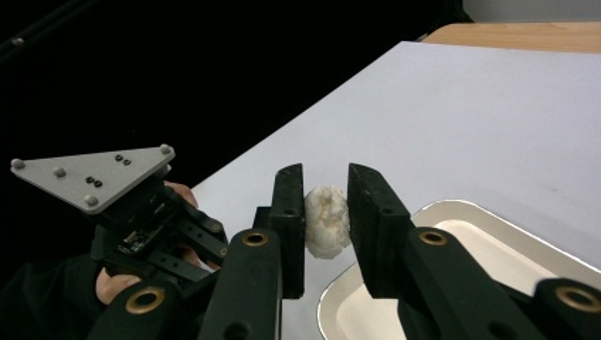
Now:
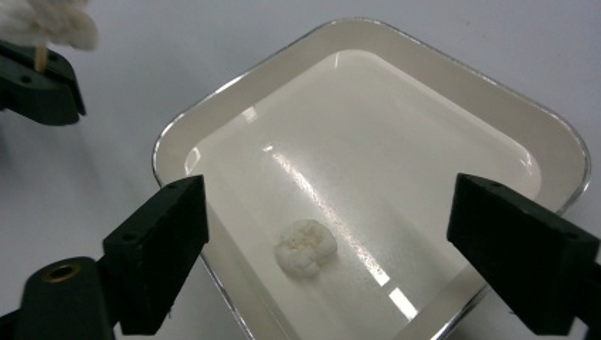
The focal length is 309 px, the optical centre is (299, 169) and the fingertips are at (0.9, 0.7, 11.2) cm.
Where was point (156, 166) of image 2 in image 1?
[319, 319]
